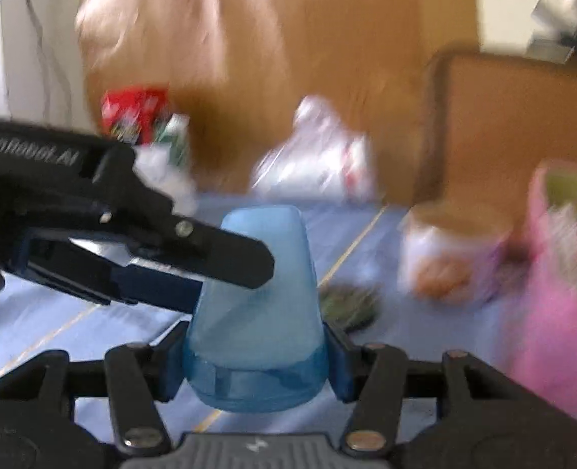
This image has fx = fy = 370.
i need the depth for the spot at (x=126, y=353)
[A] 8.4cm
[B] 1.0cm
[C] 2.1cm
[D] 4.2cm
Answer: [A]
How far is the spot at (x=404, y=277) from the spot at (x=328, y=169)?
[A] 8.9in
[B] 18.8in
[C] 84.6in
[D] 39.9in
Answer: [A]
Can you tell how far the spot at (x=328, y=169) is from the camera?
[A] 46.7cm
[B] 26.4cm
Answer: [A]
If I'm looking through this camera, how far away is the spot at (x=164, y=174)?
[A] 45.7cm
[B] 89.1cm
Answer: [A]
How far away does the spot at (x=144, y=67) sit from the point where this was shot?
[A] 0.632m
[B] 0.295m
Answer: [A]
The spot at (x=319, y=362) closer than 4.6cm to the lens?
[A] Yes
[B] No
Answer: [B]
